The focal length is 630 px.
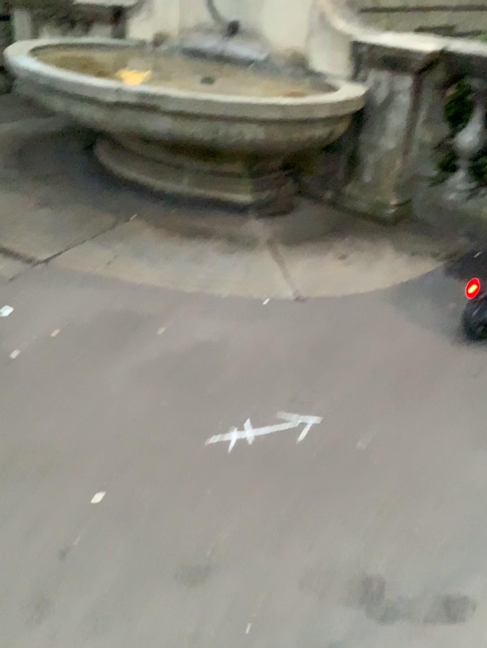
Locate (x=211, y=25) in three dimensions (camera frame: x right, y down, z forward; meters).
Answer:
(-0.24, -2.24, 4.72)

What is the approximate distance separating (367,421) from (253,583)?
2.86ft

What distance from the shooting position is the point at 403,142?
13.2 ft

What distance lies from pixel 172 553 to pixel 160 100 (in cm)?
254

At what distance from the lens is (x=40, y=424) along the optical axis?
220cm

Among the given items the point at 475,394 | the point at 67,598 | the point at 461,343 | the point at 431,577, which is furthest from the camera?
the point at 461,343

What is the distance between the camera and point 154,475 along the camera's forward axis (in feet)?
6.60

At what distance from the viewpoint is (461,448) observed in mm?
2268

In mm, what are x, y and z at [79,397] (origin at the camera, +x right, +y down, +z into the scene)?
(-612, 274, 2353)

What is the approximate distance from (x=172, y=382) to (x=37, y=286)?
108 centimetres

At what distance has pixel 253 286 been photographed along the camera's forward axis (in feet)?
10.8

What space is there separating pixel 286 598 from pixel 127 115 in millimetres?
2820

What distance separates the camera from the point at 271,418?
2.33 metres

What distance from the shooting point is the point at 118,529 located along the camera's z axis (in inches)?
71.0

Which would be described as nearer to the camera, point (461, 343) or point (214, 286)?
point (461, 343)

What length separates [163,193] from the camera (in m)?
4.44

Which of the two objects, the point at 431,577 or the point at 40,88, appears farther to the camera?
the point at 40,88

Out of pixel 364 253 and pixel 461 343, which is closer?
pixel 461 343

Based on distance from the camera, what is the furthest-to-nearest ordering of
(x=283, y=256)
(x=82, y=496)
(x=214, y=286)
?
(x=283, y=256) → (x=214, y=286) → (x=82, y=496)

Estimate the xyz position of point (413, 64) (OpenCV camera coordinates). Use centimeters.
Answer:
(99, -151, 370)

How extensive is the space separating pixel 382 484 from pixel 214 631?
2.55 ft

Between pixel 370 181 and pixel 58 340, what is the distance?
239cm

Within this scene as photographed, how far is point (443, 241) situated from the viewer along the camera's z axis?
4.03 meters
